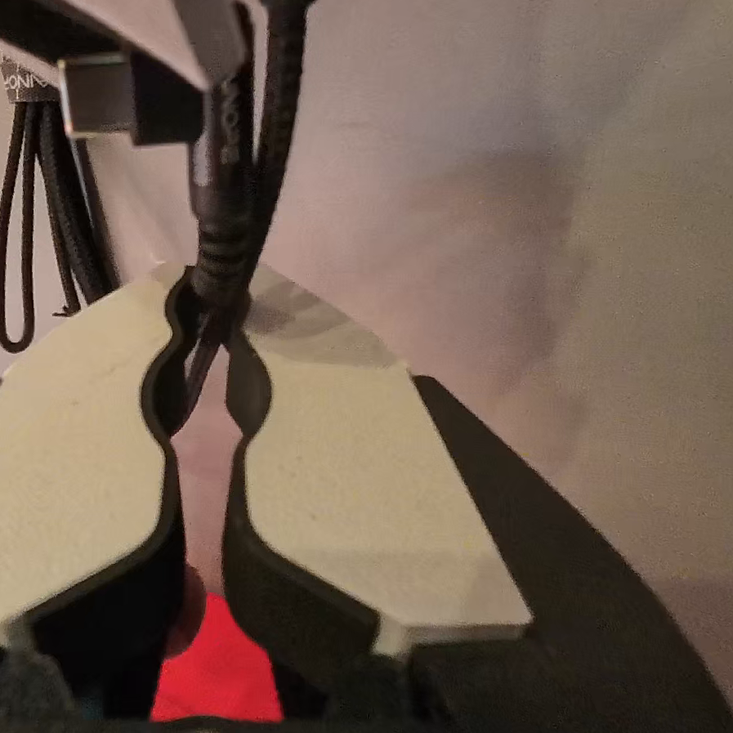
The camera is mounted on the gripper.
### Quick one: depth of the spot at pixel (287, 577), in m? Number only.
0.069

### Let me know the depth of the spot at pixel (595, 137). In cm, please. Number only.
15.3

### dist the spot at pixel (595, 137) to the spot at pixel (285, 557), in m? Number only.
0.121

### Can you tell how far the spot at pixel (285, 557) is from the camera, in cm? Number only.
7.0

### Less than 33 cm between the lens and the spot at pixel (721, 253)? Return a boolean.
True

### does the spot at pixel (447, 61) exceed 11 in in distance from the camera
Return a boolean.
False

